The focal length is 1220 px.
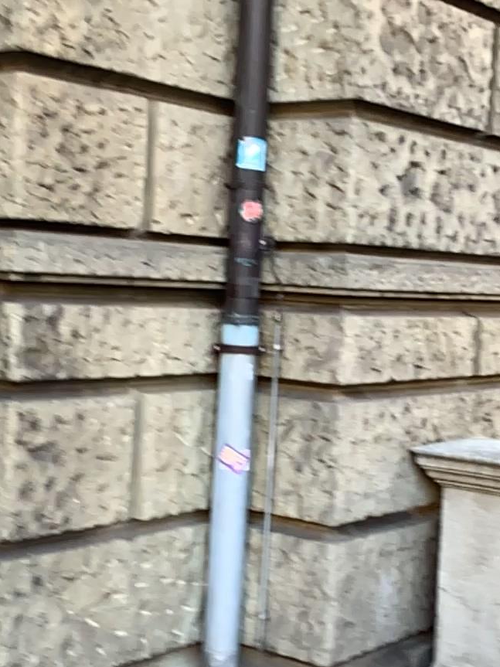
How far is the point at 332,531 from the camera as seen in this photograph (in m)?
4.43

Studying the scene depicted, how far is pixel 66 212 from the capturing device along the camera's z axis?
403cm

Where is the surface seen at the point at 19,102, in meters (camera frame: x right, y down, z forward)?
(-0.72, -0.72, 3.90)

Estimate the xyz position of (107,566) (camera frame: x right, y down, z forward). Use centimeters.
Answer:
(-49, 80, 425)

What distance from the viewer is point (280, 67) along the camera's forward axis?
437 cm

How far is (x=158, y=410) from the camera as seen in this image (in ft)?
14.4

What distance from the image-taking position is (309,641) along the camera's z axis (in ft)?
14.6

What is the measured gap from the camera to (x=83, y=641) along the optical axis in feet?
13.8

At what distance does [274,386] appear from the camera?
4.47 metres

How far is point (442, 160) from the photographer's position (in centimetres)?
479

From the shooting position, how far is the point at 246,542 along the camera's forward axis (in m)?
4.59

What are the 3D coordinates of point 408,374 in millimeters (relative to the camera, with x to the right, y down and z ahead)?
(618, 162, 4750)
